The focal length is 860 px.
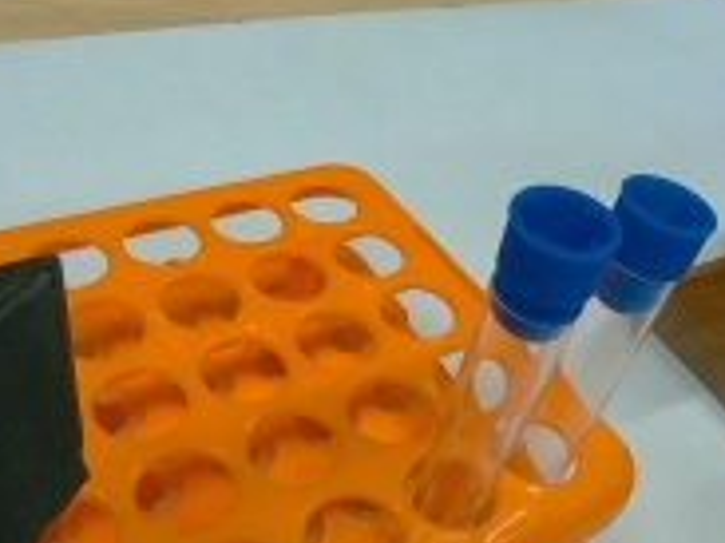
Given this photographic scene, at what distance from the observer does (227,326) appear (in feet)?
0.629

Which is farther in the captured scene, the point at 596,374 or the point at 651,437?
the point at 651,437

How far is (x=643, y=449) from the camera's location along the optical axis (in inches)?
9.70

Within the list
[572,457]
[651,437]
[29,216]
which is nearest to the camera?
[572,457]

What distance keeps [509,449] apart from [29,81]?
0.265 metres

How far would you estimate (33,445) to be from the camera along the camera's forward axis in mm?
80

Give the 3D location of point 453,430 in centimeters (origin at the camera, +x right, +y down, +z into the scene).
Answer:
(1.6, 2.7, 14.9)

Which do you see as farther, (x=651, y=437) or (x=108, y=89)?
(x=108, y=89)

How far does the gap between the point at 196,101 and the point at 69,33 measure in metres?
0.104

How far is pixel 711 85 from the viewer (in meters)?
0.437

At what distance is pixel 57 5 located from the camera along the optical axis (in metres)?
0.428

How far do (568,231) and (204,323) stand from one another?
0.334 feet

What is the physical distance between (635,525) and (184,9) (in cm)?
34.0

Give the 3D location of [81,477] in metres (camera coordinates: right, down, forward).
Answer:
(-0.028, 0.021, 0.089)

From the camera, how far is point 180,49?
0.375 metres

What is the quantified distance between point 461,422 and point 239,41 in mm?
284

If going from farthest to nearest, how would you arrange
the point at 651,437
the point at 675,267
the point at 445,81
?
the point at 445,81 → the point at 651,437 → the point at 675,267

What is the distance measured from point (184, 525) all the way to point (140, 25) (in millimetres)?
324

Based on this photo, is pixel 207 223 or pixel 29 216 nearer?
pixel 207 223

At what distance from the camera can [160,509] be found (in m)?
0.163

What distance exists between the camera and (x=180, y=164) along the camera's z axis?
1.030 ft

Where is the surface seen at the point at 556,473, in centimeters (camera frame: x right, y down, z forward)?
(3.9, 4.0, 17.1)

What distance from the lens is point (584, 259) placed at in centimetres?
11.5
